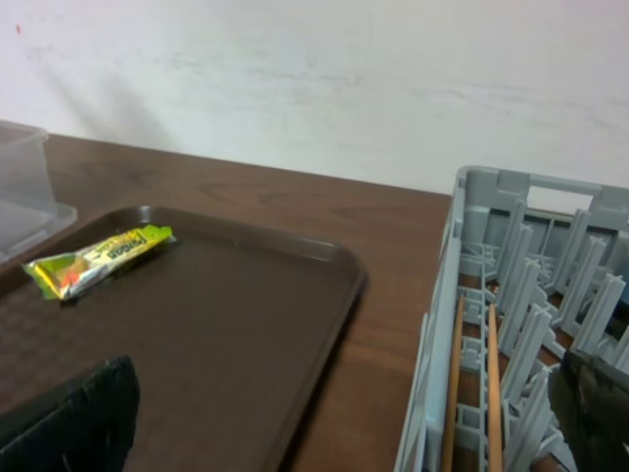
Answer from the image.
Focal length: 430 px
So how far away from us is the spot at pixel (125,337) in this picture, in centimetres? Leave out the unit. 34
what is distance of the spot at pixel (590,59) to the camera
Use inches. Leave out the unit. 18
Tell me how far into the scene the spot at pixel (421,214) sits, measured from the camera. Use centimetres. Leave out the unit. 54
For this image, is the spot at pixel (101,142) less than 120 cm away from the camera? yep
